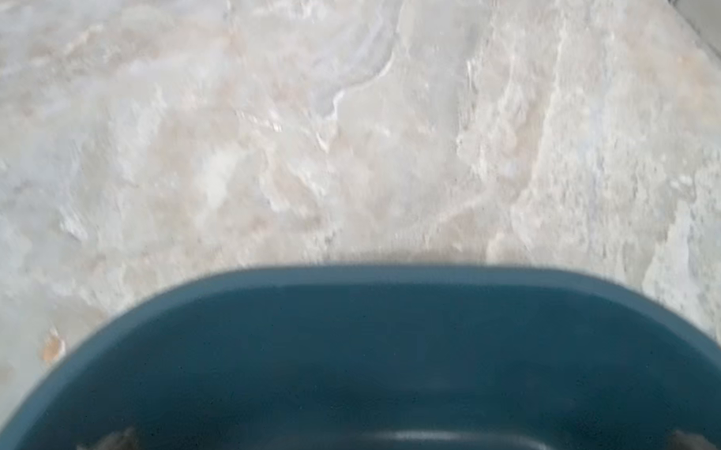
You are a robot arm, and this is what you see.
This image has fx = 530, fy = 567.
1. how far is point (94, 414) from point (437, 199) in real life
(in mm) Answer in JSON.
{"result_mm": 151}
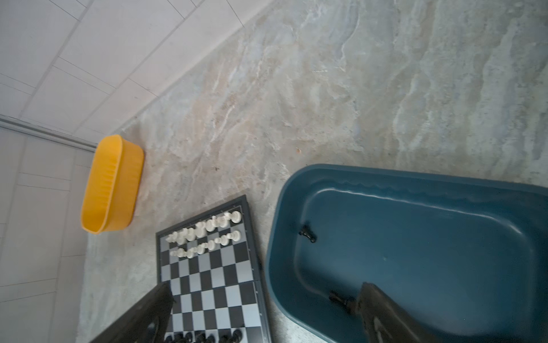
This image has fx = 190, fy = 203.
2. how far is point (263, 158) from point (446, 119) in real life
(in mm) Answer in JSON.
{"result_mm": 247}
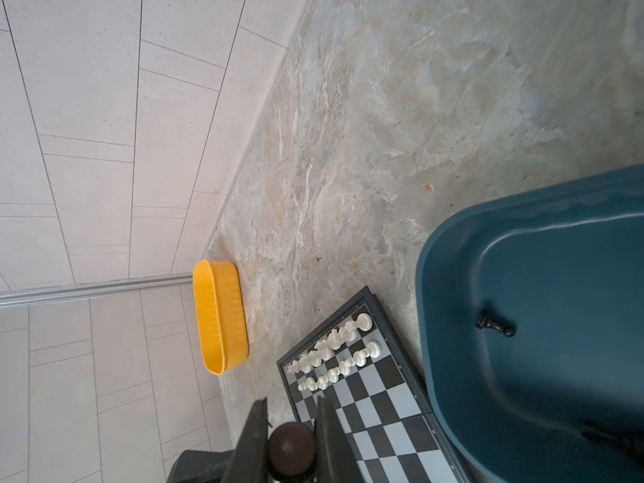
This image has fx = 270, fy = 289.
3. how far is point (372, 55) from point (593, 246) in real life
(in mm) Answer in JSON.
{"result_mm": 259}
